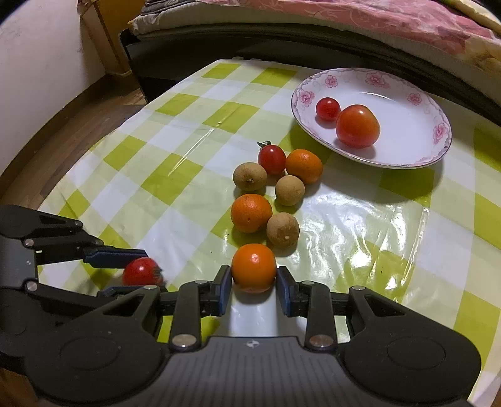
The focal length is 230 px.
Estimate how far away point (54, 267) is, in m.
0.20
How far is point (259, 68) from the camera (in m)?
0.33
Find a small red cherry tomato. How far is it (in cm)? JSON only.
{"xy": [272, 156], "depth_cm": 19.7}
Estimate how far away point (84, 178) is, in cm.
26.5
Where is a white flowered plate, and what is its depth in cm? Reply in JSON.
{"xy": [416, 135], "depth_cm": 19.5}
